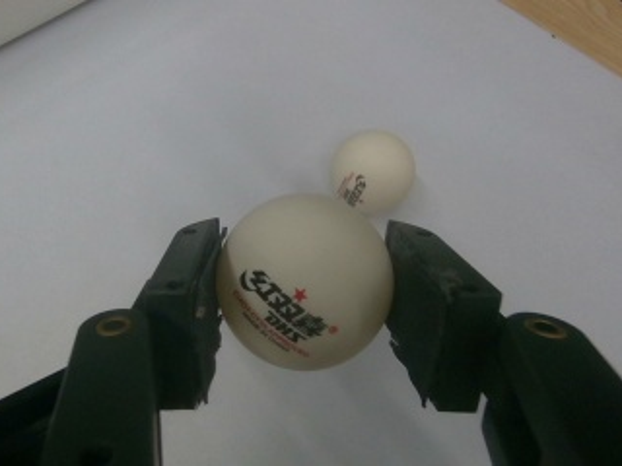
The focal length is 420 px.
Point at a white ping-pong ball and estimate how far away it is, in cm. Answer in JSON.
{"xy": [302, 282], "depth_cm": 7.2}
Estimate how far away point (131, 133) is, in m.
0.237
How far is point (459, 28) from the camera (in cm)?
27.4
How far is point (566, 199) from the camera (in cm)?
22.4
